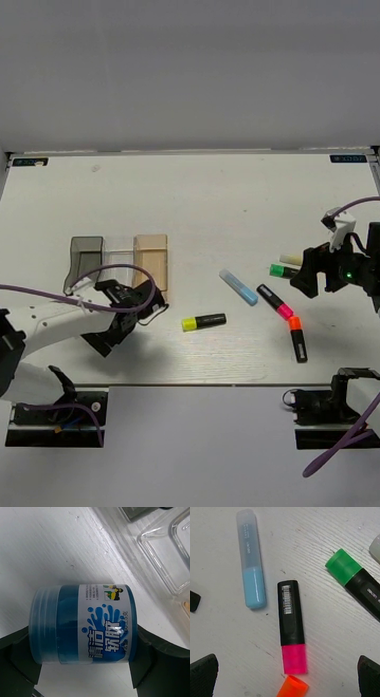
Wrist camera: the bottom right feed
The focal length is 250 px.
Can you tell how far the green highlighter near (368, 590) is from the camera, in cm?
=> 26.1 centimeters
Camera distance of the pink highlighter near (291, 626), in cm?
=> 28.0 centimeters
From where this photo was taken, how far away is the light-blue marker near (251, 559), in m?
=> 0.293 meters
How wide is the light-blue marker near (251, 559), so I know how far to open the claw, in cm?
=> 2.4 centimeters
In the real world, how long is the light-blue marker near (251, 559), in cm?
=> 12.5 centimeters
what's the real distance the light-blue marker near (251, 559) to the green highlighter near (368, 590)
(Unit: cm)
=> 13.8 centimeters
